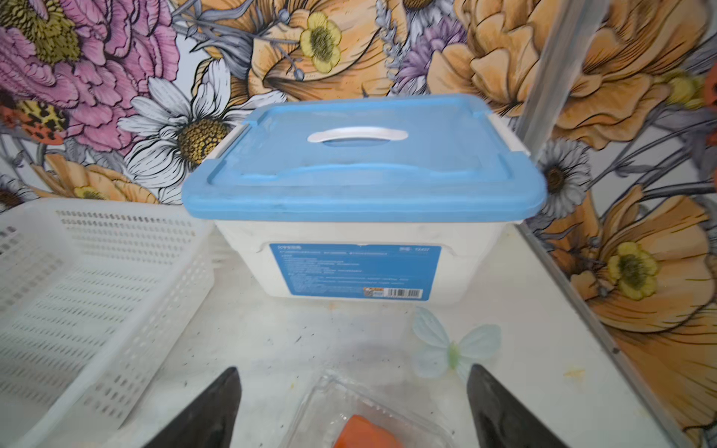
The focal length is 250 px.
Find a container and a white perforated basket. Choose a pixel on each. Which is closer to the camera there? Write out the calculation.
Container: at (362, 199), depth ≈ 22.2 cm
White perforated basket: at (108, 277), depth ≈ 41.5 cm
Comparison: 22.2 < 41.5
Closer: container
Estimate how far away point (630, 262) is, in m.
0.300
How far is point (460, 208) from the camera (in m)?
0.212
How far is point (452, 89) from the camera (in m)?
0.421
